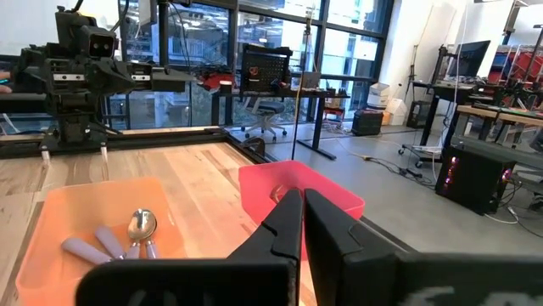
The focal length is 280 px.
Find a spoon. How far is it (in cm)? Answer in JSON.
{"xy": [142, 225], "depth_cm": 36.7}
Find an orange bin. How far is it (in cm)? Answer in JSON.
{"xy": [83, 206], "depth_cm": 36.2}
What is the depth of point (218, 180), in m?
0.567
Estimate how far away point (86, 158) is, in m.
0.606
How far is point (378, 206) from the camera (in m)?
2.368
